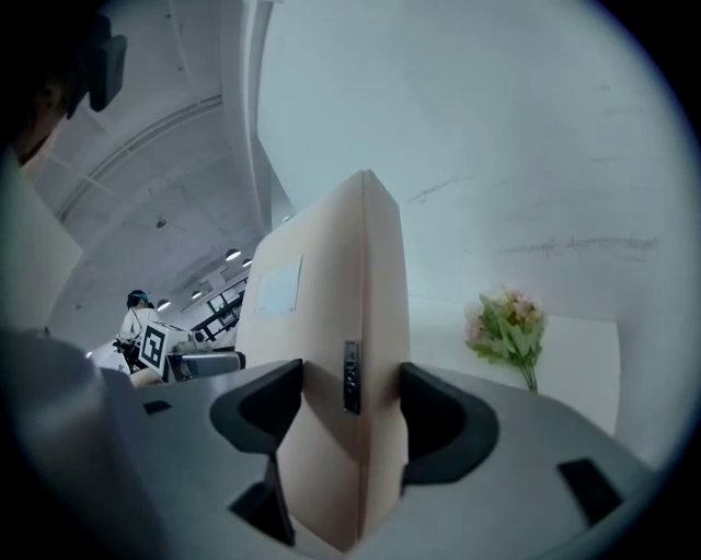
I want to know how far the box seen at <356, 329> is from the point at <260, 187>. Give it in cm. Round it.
250

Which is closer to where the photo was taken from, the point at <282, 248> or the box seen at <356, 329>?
box seen at <356, 329>

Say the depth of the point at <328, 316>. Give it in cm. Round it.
11

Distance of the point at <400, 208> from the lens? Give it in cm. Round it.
41

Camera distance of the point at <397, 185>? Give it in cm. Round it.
38

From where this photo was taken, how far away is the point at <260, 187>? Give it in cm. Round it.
186

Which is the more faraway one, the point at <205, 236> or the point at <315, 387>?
point at <205, 236>

